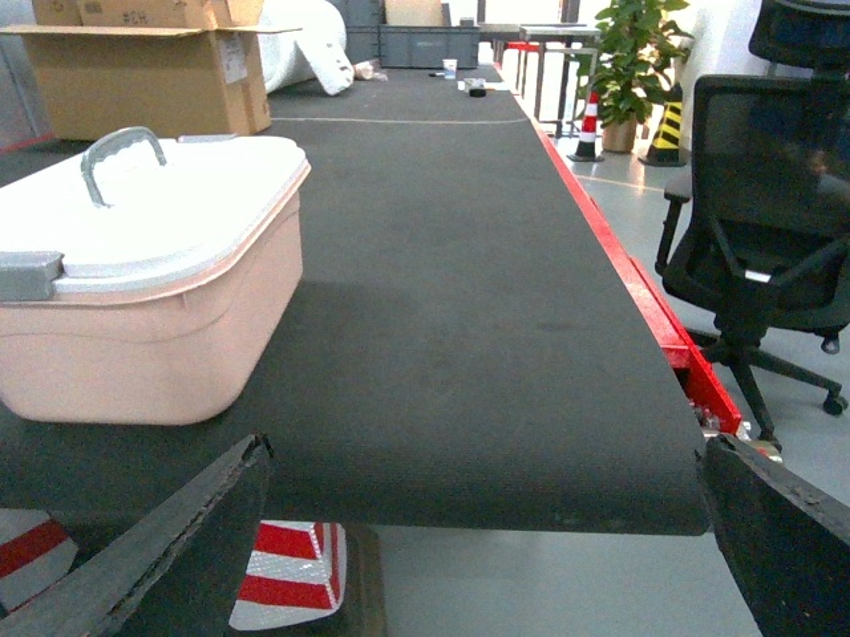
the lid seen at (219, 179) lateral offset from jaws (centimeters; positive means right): -20.2
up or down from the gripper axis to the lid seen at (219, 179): down
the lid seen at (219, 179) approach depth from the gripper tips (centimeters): 39.7
